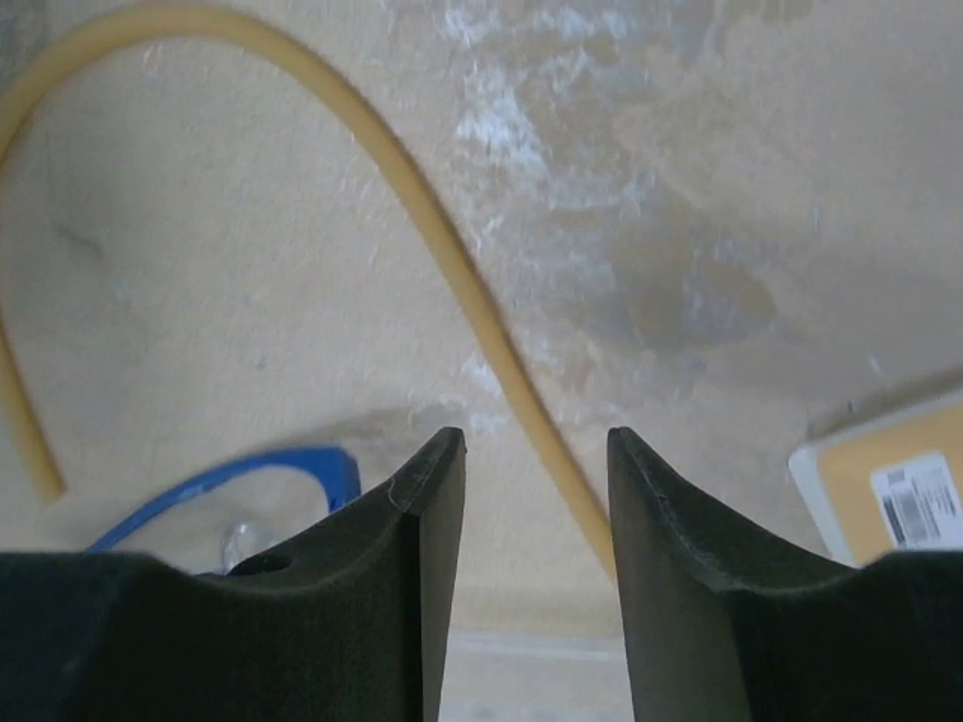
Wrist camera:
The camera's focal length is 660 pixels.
<question>Would the gripper have to move left or right to meet the tubing at 367,127?</question>
<answer>left</answer>
<question>How far in front of the tool tip does the tubing at 367,127 sit along the gripper's pointing direction, ignoring sideways offset (cm)? Just the number.</question>
<answer>8.2</answer>
